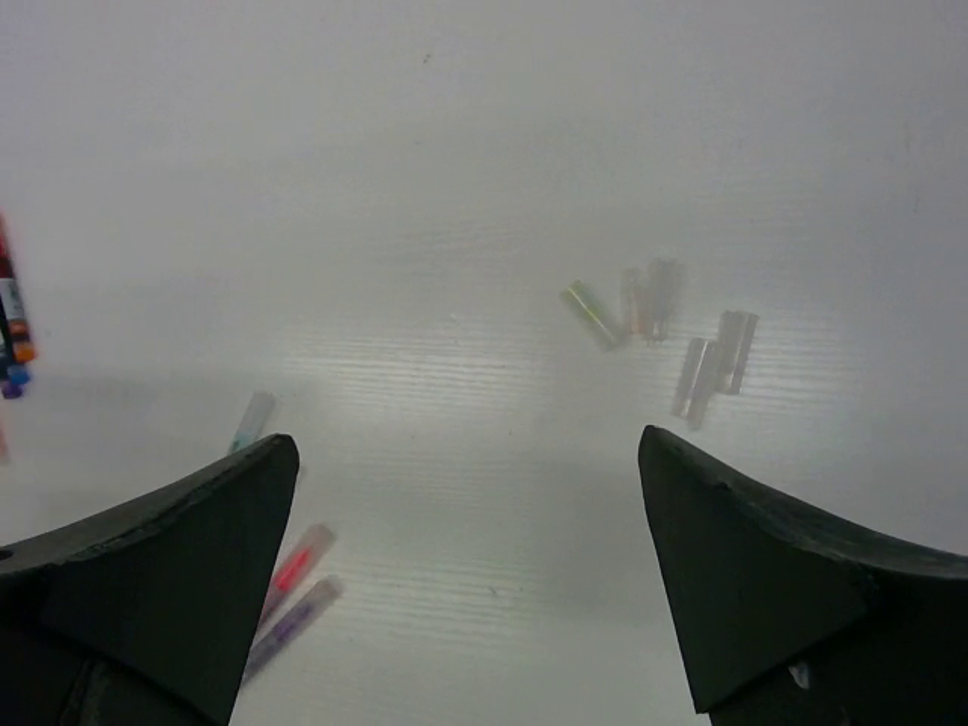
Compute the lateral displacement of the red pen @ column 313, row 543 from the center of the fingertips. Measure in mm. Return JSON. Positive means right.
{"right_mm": -91}
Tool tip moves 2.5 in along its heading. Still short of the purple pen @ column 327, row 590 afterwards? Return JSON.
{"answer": false}
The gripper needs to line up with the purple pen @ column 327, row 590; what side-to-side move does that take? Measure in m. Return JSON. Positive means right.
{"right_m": -0.083}
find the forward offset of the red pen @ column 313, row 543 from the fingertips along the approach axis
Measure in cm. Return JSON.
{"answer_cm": 5.8}
